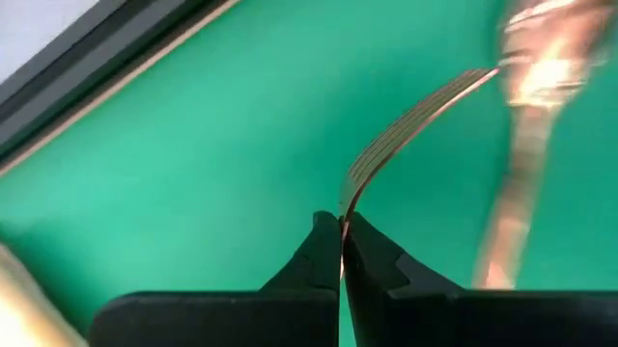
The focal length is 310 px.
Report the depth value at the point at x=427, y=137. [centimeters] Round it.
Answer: 13cm.
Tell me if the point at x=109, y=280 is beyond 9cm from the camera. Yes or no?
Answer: Yes.
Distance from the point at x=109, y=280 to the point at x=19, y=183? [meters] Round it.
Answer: 0.07m.
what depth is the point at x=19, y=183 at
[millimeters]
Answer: 164mm.
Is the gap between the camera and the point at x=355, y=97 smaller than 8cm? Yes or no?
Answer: No.
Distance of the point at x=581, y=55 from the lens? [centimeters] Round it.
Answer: 12cm.
